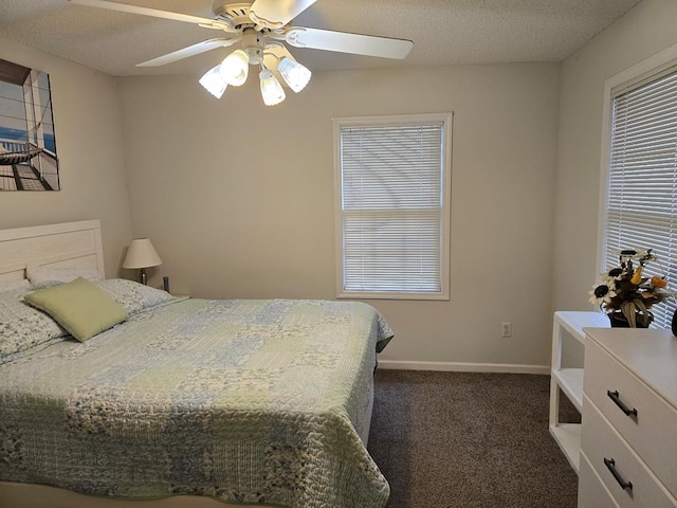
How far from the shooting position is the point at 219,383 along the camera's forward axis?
1.73 metres

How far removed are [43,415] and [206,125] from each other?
257cm

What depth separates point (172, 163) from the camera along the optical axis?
12.0 ft

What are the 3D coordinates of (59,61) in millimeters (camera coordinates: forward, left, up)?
(2994, 1976, 1361)

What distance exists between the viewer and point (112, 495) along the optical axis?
1.64 meters

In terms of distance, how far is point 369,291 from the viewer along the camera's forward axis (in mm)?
3635

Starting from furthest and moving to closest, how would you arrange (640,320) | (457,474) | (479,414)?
(479,414), (457,474), (640,320)

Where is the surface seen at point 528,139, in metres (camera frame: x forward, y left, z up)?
(3.28, -1.48, 0.89)

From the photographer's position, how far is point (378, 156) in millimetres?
3469

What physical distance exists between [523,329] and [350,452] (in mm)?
2482

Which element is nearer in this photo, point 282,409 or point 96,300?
point 282,409

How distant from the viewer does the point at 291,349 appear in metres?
2.09

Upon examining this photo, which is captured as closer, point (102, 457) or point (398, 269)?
point (102, 457)

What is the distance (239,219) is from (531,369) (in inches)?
109

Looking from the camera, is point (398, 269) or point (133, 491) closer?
point (133, 491)

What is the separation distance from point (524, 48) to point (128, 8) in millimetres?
2487

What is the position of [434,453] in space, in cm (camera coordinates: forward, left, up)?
(245, -56, -116)

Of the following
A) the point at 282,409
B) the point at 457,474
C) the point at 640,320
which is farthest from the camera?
the point at 457,474

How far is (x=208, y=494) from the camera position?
1585 millimetres

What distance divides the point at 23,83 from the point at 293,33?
2.01 m

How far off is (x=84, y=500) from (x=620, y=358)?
6.88ft

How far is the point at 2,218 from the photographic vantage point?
102 inches

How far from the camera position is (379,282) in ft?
11.9
